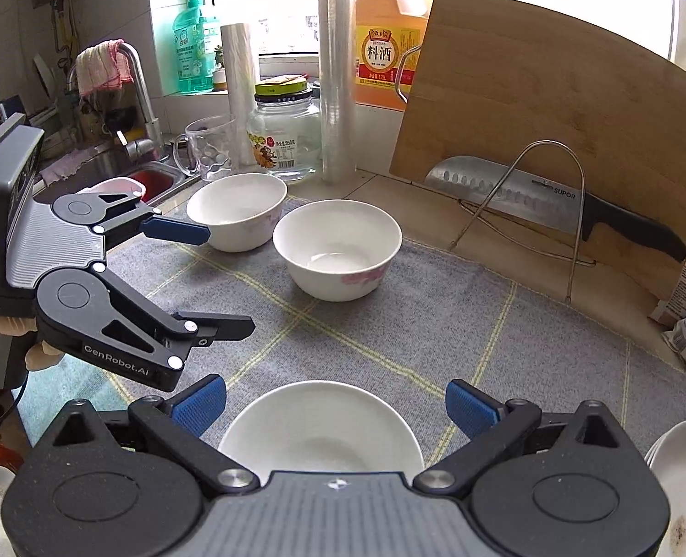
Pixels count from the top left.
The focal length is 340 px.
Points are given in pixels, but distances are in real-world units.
How far off is the spot at pixel <246, 25> from the spot at pixel <56, 252>? Reply in plain English.
The vector from the spot at pixel <56, 252> to the spot at pixel <246, 25> has a length of 0.444 meters.

Camera distance of the spot at pixel <153, 292>? Reply in plain English.
The scene depth at the spot at pixel <153, 292> is 0.316 meters.

From the camera's point of view, is the spot at pixel <56, 252> or the spot at pixel <215, 259> farther away? Reply in plain English.
In this photo, of the spot at pixel <215, 259> and the spot at pixel <56, 252>, the more distant one is the spot at pixel <215, 259>.

what depth is the spot at pixel <216, 188> at
Reply in plain English.
The distance from the camera to the spot at pixel <216, 188> comes out to 0.377 meters.

Distance of the spot at pixel <216, 188> relative to the spot at pixel <201, 30>? Reply in plain English.
The real-world distance between the spot at pixel <201, 30> and the spot at pixel <216, 188> is approximately 0.504 meters.

how far away is the spot at pixel <246, 25> from the camera in this shot
Reply in plain English.
The spot at pixel <246, 25> appears at a camera distance of 0.392 meters.

Could you figure out which of the spot at pixel <538, 59> and the spot at pixel <201, 30> is farther away? Reply in plain English.
Comparing the spot at pixel <201, 30> and the spot at pixel <538, 59>, the more distant object is the spot at pixel <201, 30>.

Quick check: how far is the spot at pixel <538, 59> from the spot at pixel <153, 292>? Reply in plain English.
The vector from the spot at pixel <538, 59> to the spot at pixel <153, 292> has a length of 0.469 meters.

